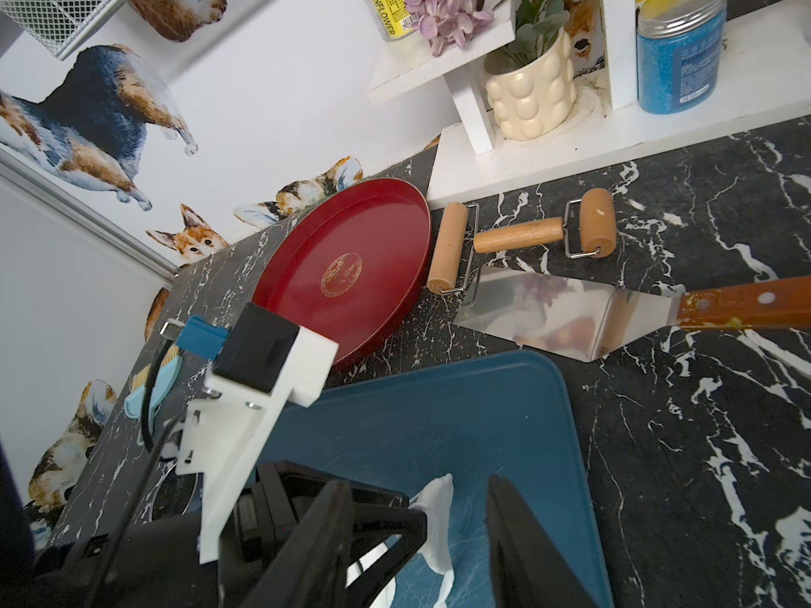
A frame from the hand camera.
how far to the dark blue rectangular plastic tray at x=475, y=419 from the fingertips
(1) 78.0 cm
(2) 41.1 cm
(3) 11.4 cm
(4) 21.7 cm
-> 4
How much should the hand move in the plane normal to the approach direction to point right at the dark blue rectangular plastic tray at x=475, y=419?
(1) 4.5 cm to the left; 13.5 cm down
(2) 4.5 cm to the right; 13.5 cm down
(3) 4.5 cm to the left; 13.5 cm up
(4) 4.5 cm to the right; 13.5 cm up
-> 2
